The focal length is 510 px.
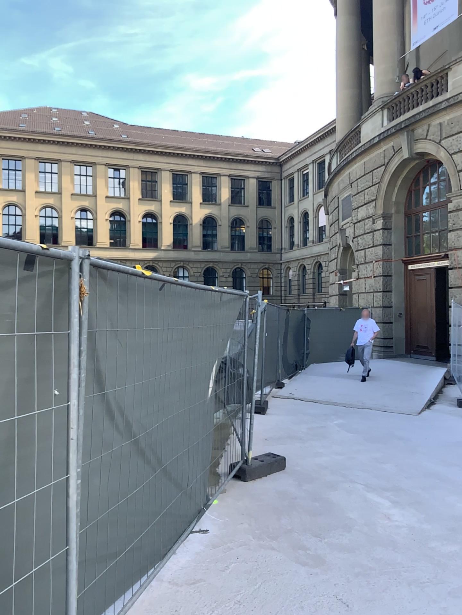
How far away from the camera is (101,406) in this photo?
2.63 m

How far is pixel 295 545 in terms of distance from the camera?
150 inches

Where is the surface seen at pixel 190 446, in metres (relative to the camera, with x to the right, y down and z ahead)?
(-0.33, 1.21, 4.25)

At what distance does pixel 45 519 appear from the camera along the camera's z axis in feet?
7.86

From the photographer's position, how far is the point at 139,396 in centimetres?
329

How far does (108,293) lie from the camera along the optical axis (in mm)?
2535

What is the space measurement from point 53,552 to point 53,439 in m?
0.52

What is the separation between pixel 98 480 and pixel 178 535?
1218mm

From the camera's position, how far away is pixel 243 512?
14.4 ft

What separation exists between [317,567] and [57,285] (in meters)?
2.66

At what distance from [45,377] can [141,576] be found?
1.65 metres

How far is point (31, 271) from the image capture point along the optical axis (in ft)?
6.41

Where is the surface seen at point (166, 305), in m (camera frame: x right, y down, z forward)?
(-0.43, 0.03, 3.47)

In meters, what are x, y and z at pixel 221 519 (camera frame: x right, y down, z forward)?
(-0.07, 1.79, 4.21)

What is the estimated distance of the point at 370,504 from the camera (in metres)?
4.64

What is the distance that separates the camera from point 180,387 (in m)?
4.03
